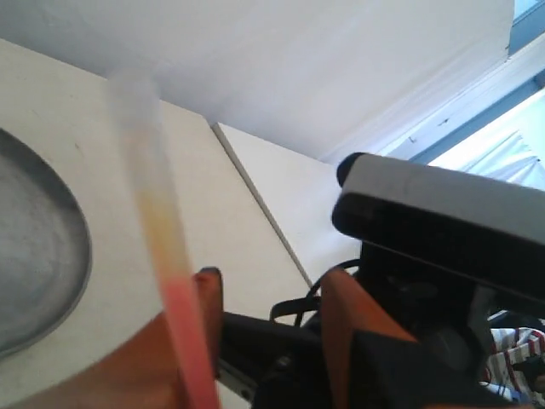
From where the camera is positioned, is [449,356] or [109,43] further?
[109,43]

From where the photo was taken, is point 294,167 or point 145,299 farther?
point 294,167

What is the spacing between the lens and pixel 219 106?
1.10 meters

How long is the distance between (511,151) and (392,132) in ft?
7.61

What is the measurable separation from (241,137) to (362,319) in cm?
104.3

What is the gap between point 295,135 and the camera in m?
1.42

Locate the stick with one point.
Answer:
(157,229)

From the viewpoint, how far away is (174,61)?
0.91 meters

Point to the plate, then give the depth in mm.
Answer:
(33, 255), 394 mm

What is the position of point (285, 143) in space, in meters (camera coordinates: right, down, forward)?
(0.050, -0.144, 1.432)

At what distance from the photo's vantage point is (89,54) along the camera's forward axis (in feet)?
2.64

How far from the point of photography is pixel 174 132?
82.6 cm

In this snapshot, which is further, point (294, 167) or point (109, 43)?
point (294, 167)

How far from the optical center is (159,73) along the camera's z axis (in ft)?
3.01

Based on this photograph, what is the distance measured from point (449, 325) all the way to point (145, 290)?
0.40 m

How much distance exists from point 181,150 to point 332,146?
3.116 feet

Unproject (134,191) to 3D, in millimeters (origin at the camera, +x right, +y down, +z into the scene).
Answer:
(-195, 8, 600)

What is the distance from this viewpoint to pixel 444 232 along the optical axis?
0.493ft

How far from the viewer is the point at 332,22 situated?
3.466 ft
